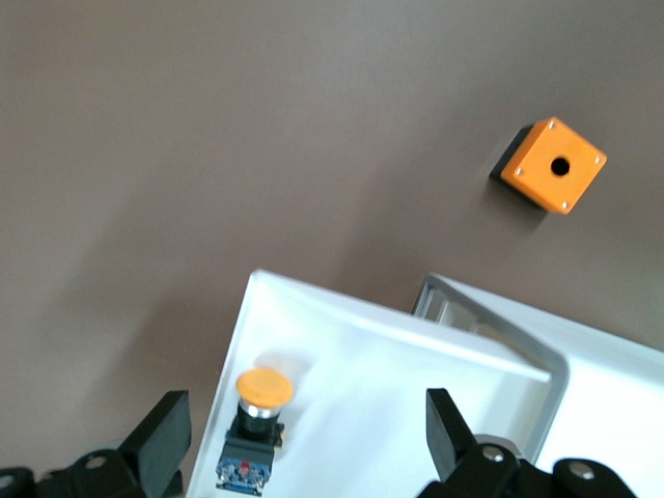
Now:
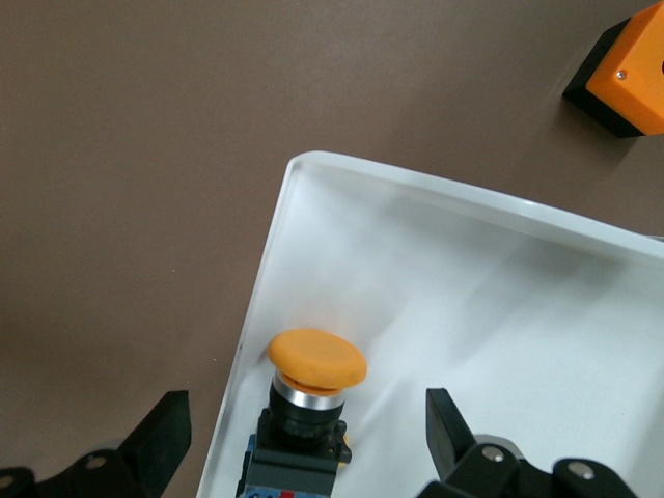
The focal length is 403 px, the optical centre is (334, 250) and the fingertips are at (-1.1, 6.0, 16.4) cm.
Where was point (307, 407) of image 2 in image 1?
[256, 416]
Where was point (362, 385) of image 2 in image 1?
[295, 401]
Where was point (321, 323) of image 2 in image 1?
[271, 365]
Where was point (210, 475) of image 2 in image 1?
[203, 453]
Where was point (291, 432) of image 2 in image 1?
[247, 429]
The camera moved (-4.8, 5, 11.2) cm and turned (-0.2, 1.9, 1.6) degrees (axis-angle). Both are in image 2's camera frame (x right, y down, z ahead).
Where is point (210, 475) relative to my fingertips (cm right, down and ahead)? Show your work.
Same point in image 1: (203, 453)
Lens distortion: small, but the shift is too small to rely on once the turn is undone
Depth by eye ≈ 17.6 cm
Right of the camera ≈ -5.5 cm
Down from the camera ≈ 10.0 cm
From the fingertips = (right, down, depth) - fingertips = (-5.5, 10.0, 17.6) - (-1.1, 6.0, 16.4) = (-4.4, 4.0, 1.2) cm
If I closed now, would that point be between the fingertips? no
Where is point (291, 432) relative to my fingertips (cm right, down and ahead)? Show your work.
Same point in image 1: (247, 429)
Lens distortion: small
Corrected for the turn = (247, 429) rotated by (0.2, -1.9, -1.6) degrees = (238, 431)
Shift in x = 238 - 291 = -53 px
Pixels from centre = 238 - 334 = -96 px
Depth = (focal length × move right - pixels from centre × move ahead) / shift = (403 × (-4.8) - (-96) × 11.2) / (-53) = (-1934.4 - (-1075.2)) / (-53) = -859.2 / (-53) = 16.2 cm
Right of the camera = (x - centre x) × depth / focal length = (291 - 334) × 16.2 / 403 = -1.7 cm
Down from the camera = (y - centre y) × depth / focal length = (432 - 250) × 16.2 / 403 = 7.3 cm
From the fingertips = (right, down, depth) - fingertips = (-1.7, 7.3, 16.2) - (-1.1, 6.0, 16.4) = (-0.6, 1.3, -0.2) cm
If I closed now, would that point be between the fingertips? maybe
